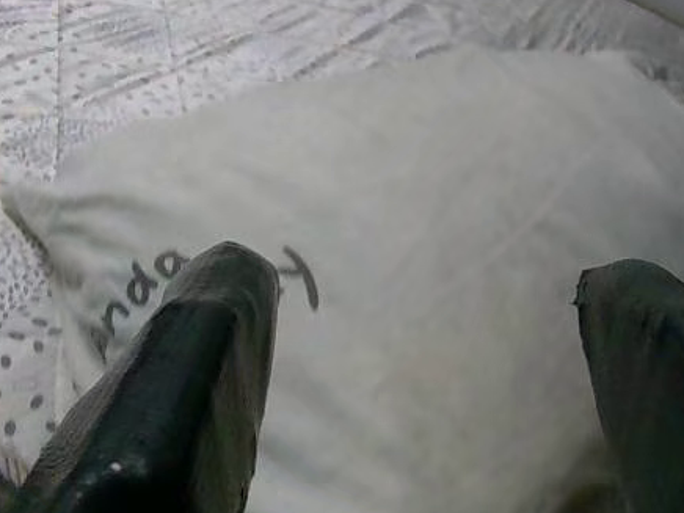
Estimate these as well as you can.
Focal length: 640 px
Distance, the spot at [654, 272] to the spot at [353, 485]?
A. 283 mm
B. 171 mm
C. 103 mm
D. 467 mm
B
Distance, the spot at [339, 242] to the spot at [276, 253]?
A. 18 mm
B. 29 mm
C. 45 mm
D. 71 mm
B
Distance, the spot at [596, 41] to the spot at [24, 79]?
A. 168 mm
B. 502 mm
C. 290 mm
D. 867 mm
D
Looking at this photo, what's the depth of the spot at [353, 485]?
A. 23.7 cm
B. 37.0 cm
A
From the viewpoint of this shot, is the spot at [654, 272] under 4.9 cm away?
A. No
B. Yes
A
